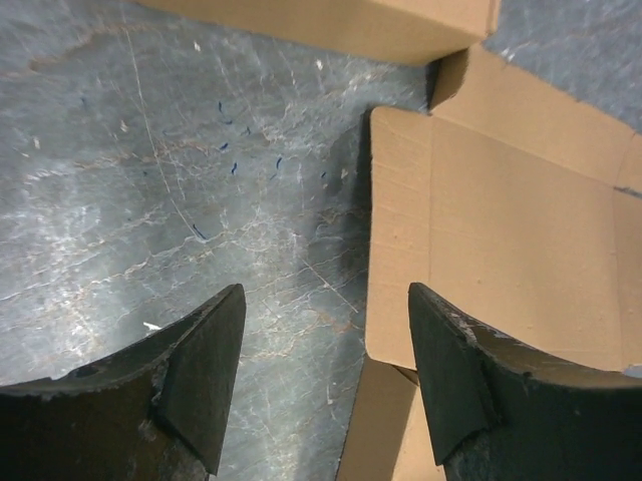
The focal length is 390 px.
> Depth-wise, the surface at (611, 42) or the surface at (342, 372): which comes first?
the surface at (342, 372)
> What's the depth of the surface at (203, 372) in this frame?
roughly 3.9 inches
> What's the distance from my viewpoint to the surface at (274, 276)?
roughly 10.1 inches
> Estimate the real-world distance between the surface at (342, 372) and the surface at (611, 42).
roughly 15.0 inches
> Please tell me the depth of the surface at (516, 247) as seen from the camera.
roughly 12.1 inches
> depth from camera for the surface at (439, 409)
roughly 4.2 inches
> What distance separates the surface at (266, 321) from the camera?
roughly 10.2 inches
